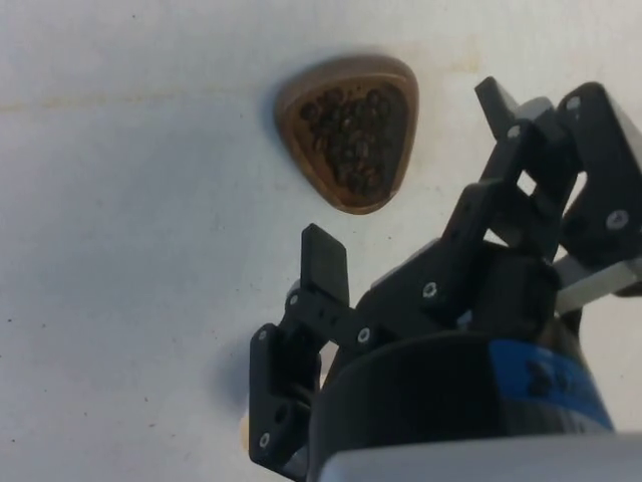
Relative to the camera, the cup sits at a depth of 33.8 cm.
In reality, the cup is 7.2 cm wide.
